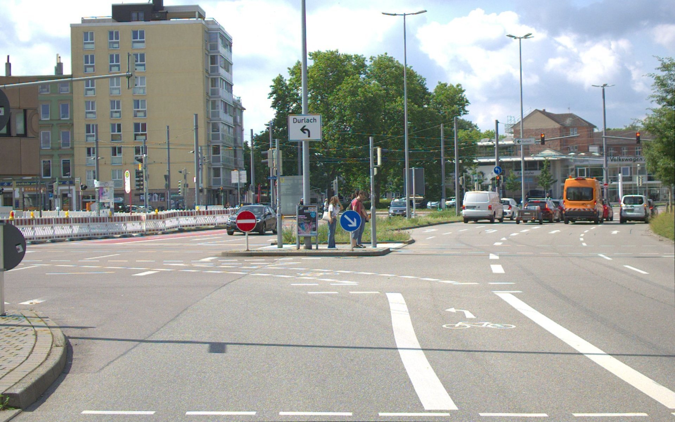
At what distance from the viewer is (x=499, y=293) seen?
20.2 m

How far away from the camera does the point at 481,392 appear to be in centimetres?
984

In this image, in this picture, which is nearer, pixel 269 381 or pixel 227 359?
pixel 269 381

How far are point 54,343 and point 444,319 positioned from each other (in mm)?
5780

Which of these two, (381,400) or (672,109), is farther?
(672,109)

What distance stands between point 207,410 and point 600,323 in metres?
7.81

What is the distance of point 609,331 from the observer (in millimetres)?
14581

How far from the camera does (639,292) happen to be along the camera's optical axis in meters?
20.6

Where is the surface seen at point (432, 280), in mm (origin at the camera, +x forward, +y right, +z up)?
(23053, 1873, -1403)

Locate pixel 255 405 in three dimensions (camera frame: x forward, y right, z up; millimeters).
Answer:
(9212, -607, -1507)

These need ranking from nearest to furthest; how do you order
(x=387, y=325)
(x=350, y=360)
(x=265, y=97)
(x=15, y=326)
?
(x=350, y=360) → (x=15, y=326) → (x=387, y=325) → (x=265, y=97)

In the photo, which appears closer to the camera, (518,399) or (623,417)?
(623,417)

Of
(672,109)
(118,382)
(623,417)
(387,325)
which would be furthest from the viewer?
(672,109)

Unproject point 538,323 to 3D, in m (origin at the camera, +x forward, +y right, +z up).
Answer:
(15.35, 2.59, -1.48)

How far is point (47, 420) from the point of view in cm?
844

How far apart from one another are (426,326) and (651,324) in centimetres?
290

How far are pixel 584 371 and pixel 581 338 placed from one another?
2.72 meters

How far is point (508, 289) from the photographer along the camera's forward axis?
2112 cm

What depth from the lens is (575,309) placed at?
17.4m

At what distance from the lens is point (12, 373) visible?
980 cm

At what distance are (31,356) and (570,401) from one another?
192 inches

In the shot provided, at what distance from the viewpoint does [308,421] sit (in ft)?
27.8

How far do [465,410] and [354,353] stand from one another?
350 centimetres
